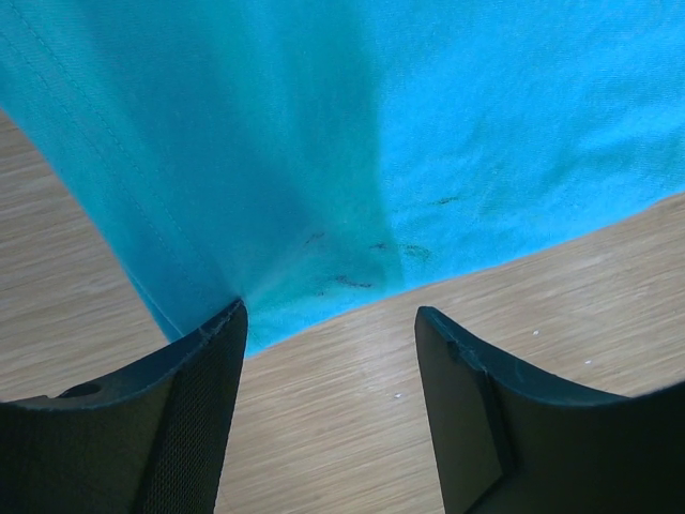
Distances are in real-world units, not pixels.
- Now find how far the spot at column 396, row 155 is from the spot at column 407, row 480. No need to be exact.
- 9 inches
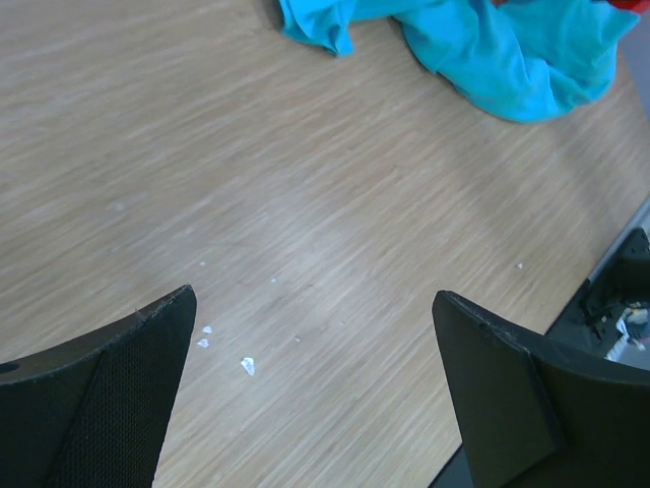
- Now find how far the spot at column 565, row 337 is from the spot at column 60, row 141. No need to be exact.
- 23 inches
